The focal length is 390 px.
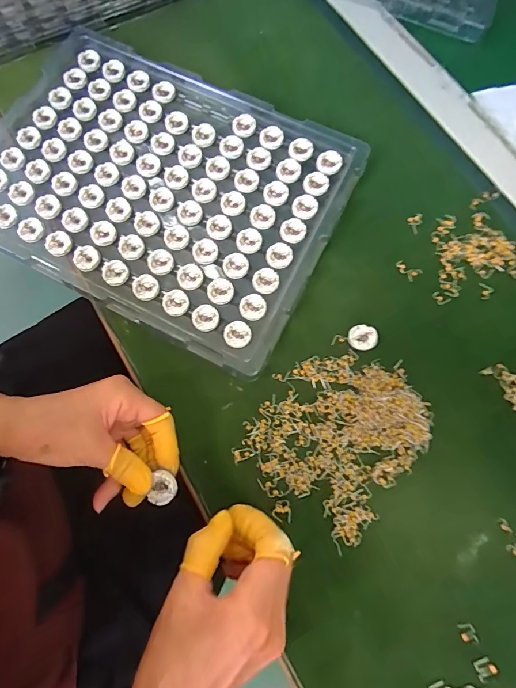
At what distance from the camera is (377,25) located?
42.6 cm

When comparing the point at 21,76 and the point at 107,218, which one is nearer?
the point at 107,218

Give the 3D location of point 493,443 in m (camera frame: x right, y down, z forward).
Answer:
(0.191, 0.079, 0.346)

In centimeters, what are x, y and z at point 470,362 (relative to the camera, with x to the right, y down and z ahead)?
(18.2, 1.3, 35.7)

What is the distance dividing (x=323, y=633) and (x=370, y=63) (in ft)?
1.772

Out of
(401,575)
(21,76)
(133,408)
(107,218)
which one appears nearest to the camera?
(133,408)

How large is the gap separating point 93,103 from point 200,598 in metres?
0.447

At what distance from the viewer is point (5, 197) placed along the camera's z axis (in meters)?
0.353

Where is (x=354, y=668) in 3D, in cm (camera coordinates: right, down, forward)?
(6.5, 22.7, 30.5)

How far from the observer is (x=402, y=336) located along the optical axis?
0.359 m

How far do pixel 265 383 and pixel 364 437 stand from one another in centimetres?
9.2

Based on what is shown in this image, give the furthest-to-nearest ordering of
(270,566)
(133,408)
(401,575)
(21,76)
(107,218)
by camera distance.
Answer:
(21,76), (107,218), (401,575), (133,408), (270,566)

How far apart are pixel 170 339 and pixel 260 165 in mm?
192

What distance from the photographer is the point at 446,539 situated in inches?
12.95

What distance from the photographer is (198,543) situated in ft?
0.870

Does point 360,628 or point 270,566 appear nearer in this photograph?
point 270,566

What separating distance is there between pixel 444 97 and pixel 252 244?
271mm

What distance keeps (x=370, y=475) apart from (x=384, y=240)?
0.696 ft

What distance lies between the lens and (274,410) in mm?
339

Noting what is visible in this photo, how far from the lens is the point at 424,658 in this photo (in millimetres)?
312

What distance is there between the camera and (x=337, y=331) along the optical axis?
14.02 inches

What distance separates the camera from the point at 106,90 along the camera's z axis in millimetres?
380

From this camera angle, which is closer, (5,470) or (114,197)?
(5,470)
